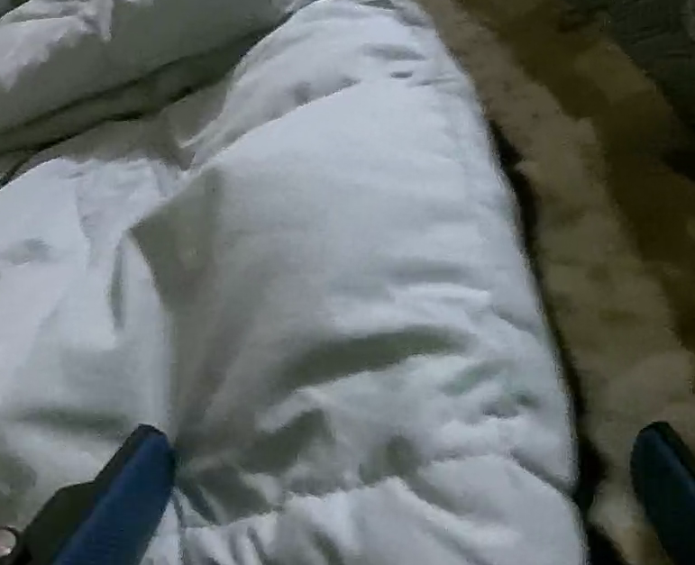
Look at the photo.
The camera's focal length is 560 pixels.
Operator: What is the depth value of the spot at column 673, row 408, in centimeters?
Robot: 11.2 cm
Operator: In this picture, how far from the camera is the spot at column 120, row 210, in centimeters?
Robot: 22.4 cm
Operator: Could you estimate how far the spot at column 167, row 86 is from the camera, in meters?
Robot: 0.284 m
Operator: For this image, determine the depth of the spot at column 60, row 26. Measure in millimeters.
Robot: 278 mm
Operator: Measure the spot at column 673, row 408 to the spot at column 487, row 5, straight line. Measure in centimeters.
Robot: 28.5 cm
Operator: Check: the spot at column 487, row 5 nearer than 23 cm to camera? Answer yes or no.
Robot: no
